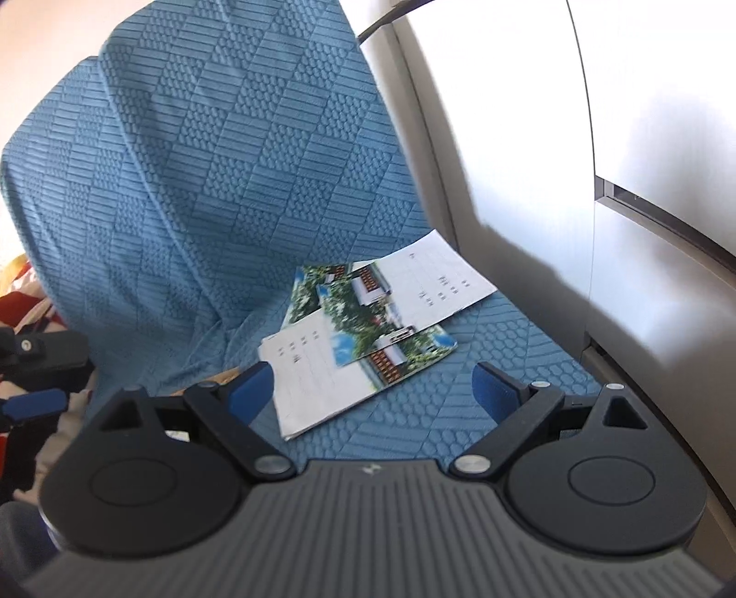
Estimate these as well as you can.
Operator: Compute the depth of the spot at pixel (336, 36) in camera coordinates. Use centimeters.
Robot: 37.0
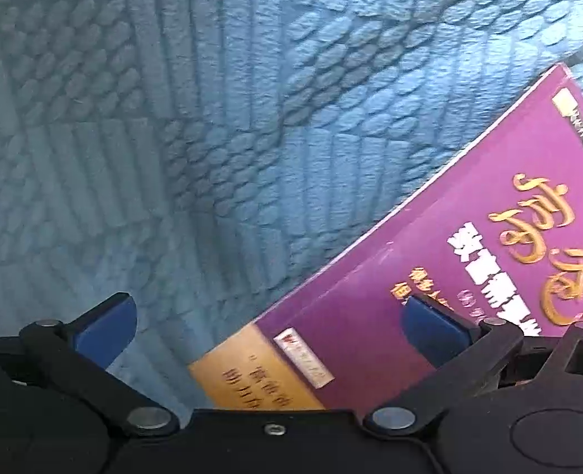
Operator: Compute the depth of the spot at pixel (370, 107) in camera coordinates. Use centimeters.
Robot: 18.0
